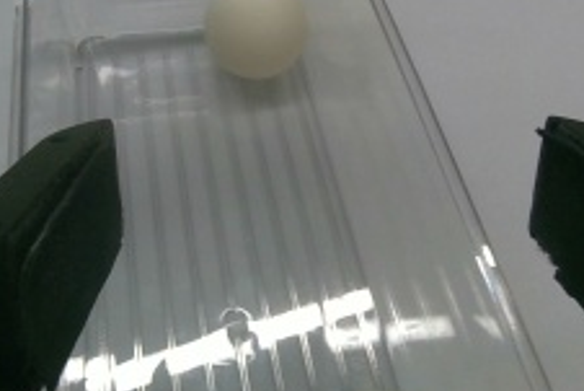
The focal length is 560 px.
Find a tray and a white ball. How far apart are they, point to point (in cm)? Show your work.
Tray: at (303, 291), depth ≈ 19.0 cm
White ball: at (257, 27), depth ≈ 20.9 cm
Gap across the image ≈ 9.4 cm
Depth gap = 20.9 - 19.0 = 1.9 cm
Total distance = √(gap across the image² + depth gap²) = √(9.4² + 1.9²) = 9.6 cm
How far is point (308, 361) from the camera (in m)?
0.179
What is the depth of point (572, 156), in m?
0.084
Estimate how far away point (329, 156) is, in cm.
21.9
